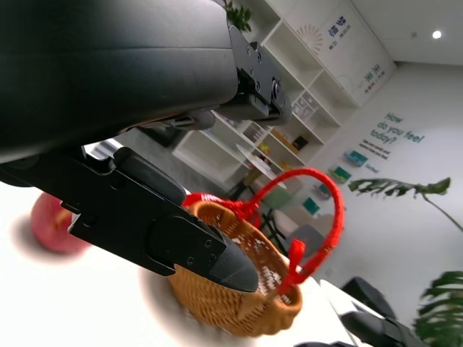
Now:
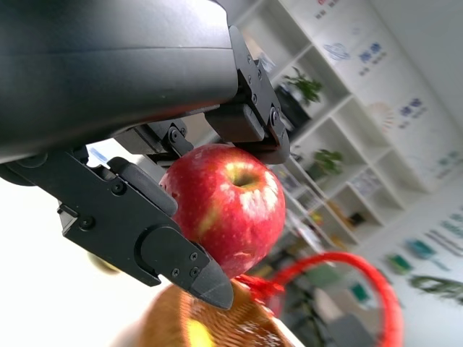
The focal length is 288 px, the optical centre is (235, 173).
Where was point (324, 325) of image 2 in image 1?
[284, 239]
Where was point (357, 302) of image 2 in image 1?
[309, 214]
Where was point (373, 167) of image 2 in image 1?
[309, 91]
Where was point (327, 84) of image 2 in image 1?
[256, 11]
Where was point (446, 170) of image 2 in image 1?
[372, 83]
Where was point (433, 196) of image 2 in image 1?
[362, 110]
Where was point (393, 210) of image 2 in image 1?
[331, 128]
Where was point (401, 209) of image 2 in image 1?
[337, 126]
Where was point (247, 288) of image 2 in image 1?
[231, 212]
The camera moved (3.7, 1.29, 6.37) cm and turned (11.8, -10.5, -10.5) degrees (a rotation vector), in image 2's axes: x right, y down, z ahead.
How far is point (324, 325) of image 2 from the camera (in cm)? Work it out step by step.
In image 1: (284, 239)
Lens distortion: small
With the camera's turn undone = (284, 239) rotated by (-11.8, 10.5, 10.5) degrees = (326, 325)
Shift in x = 326 - 324 = 2 px, too small to triangulate
Depth by eye ≈ 241.9 cm
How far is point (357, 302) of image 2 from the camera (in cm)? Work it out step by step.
In image 1: (309, 214)
Lens distortion: small
With the camera's turn undone = (309, 214) rotated by (-11.8, 10.5, 10.5) degrees = (359, 302)
Shift in x = 359 - 357 = 2 px, too small to triangulate
Depth by eye ≈ 301.2 cm
